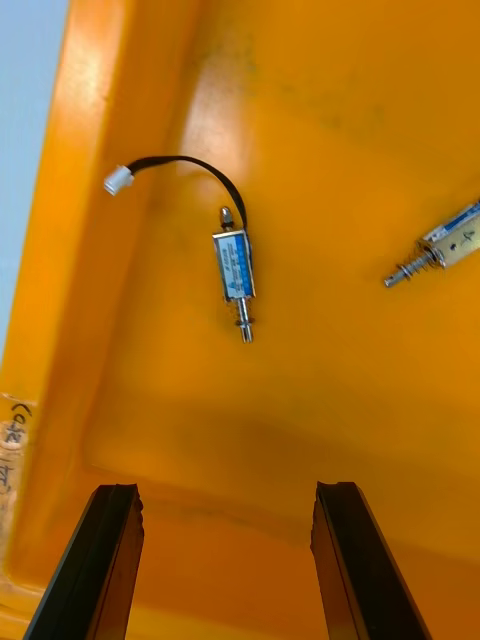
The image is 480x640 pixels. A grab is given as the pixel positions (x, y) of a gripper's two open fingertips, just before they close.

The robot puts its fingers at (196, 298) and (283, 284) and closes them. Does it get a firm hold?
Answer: Yes

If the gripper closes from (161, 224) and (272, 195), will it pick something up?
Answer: No

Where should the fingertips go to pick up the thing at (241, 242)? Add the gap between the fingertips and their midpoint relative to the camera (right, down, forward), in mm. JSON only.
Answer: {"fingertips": [[197, 289], [276, 280]], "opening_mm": 37, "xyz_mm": [3, -12, 181]}

